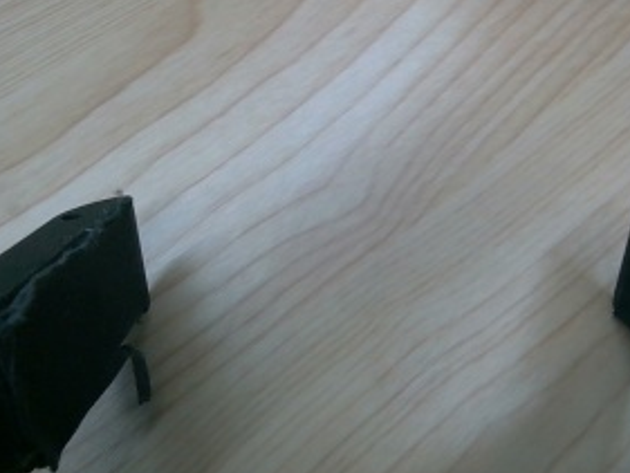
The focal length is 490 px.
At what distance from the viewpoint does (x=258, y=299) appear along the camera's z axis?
9.6 cm

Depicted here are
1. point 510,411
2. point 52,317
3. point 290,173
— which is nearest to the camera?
point 52,317

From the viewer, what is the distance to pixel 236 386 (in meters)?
0.091

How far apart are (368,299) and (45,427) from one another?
2.20 inches

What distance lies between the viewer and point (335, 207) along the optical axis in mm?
103

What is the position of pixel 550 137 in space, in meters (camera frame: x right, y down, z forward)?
(0.053, -0.022, 0.107)

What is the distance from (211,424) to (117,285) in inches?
1.19

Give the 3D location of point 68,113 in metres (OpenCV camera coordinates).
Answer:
(-0.057, -0.029, 0.115)

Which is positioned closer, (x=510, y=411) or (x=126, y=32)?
(x=510, y=411)

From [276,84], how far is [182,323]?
5.9 cm

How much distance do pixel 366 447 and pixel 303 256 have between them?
1.47 inches

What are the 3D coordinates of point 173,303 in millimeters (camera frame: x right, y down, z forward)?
(-27, 13, 97)

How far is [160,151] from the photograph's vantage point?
0.362ft

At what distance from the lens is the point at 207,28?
4.85 inches

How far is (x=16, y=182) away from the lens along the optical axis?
0.358 feet

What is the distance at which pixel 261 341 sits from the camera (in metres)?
0.093

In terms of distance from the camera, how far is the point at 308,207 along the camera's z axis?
0.103 metres

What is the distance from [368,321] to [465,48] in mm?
72

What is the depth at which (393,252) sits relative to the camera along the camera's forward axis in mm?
99

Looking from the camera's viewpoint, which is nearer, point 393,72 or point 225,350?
point 225,350

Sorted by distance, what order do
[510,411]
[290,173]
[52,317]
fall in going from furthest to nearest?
[290,173] > [510,411] > [52,317]
